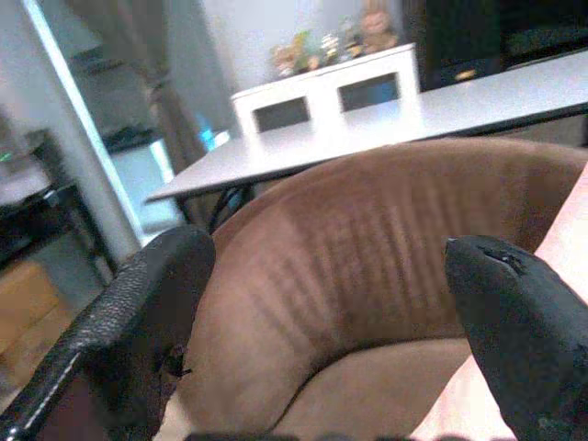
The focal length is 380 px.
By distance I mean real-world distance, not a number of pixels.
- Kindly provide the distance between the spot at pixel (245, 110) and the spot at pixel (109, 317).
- 59.5 inches
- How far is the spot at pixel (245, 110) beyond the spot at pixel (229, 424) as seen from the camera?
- 34.8 inches
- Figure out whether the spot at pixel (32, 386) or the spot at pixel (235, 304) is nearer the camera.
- the spot at pixel (32, 386)
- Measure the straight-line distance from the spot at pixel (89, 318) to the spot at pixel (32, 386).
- 0.5 inches
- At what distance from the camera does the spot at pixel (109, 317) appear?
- 2.4 inches
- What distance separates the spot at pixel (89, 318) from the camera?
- 2.4 inches
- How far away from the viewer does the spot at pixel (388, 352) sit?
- 29.1 inches
